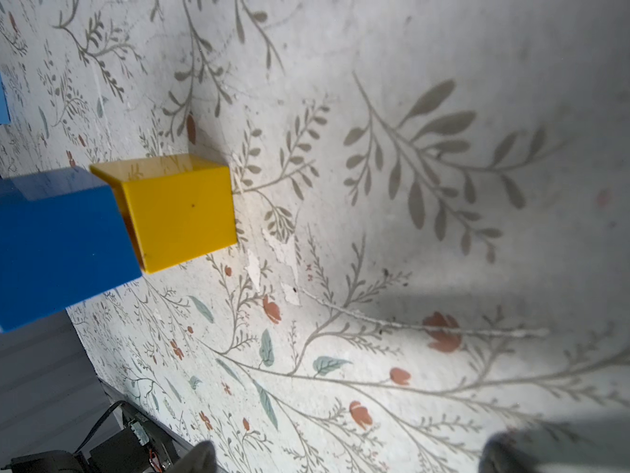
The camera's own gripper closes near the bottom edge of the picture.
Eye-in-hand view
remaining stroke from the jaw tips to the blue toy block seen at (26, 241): 2.1 centimeters
